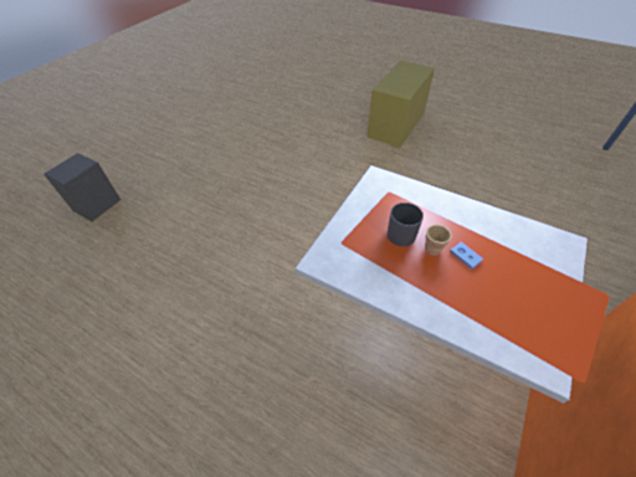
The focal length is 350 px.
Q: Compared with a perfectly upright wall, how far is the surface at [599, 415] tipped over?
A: 0°.
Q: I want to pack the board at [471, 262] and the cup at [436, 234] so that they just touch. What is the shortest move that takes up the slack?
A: 2.2 cm.
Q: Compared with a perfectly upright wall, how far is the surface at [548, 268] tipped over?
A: 89°.
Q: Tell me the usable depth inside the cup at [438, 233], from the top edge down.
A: 6.8 cm.
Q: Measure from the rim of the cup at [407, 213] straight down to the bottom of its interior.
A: 8.7 cm.
